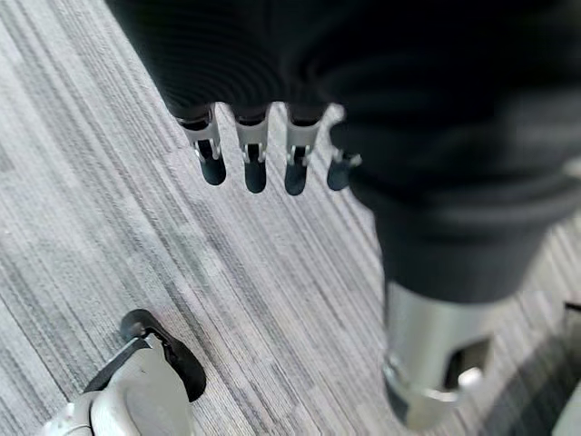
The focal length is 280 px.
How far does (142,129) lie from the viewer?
51.1 centimetres

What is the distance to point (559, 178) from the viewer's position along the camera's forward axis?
4.2 cm

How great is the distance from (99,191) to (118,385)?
0.391 metres

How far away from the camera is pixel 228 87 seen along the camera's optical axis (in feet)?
0.248

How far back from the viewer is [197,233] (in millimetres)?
520

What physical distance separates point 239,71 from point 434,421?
108 millimetres

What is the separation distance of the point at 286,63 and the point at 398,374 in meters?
0.080

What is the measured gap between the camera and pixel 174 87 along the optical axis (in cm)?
7.8

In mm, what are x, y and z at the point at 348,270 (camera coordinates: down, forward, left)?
(74, 609, -110)

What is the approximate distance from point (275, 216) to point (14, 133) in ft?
1.474

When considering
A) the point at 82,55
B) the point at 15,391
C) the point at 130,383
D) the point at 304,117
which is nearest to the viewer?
the point at 304,117

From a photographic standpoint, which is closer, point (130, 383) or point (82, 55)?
point (130, 383)

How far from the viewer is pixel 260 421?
51.4cm

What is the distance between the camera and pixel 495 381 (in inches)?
27.88

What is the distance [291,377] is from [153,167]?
466mm

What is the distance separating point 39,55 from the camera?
18.58 inches

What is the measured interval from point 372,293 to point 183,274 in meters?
0.390

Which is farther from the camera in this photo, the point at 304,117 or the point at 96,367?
the point at 96,367

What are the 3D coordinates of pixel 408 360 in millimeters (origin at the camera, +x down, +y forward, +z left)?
(31, 70, -27)

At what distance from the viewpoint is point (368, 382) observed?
591 mm

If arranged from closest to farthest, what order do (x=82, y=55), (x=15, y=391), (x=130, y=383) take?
(x=130, y=383) → (x=15, y=391) → (x=82, y=55)

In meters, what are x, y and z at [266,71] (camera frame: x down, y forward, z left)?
(-0.039, 0.066, 0.007)
